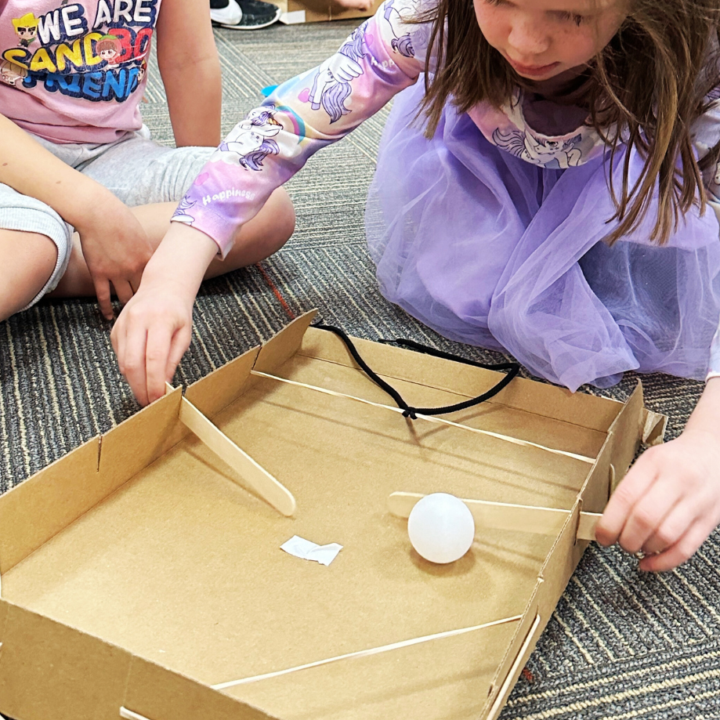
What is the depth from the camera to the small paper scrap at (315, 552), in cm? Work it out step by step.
Opposite edges: (281, 545), (337, 555)
Actual span across the line of sight ≈ 3.1 cm
Span in the image = √((337 - 281)² + (555 - 545)²) = 57 px
Focal length ≈ 1080 px
Depth = focal length × actual span / span in the image = 1080 × 3.1 / 57 = 58.7 cm
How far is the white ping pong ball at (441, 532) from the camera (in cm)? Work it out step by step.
Opposite edges: (442, 492), (442, 563)
Actual span across the line of sight ≈ 3.9 cm
Span in the image = 563 - 492 = 71 px
Depth = focal length × actual span / span in the image = 1080 × 3.9 / 71 = 59.3 cm
